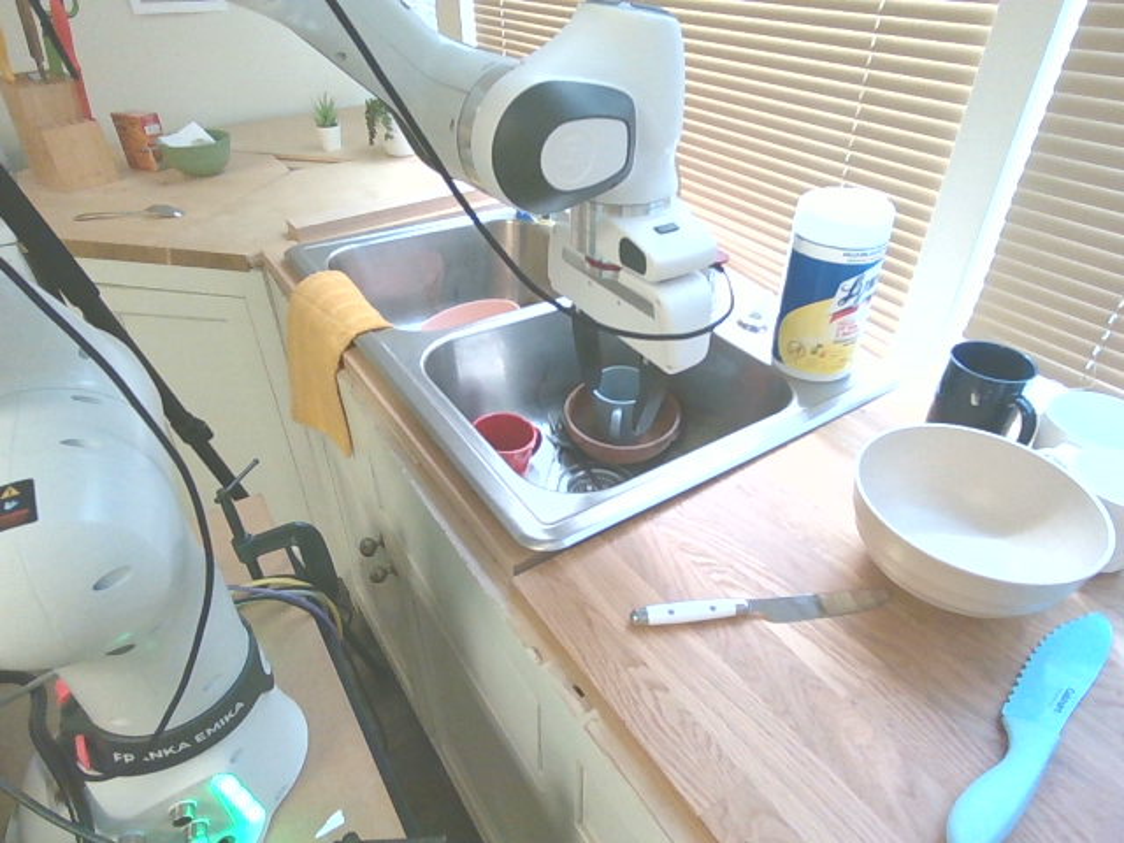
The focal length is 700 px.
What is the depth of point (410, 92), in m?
0.497
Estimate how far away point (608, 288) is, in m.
0.599
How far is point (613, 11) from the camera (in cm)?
45.4
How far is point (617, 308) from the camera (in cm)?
59.7
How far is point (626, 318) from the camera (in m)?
0.590
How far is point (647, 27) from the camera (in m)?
0.458
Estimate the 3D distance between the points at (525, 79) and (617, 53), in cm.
6.8
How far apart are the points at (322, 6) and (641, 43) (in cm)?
20.2
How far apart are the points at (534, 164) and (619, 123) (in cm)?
6.5
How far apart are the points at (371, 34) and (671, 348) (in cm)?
30.0
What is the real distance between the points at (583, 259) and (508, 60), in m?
0.190
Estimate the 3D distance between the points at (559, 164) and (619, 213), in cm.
9.2
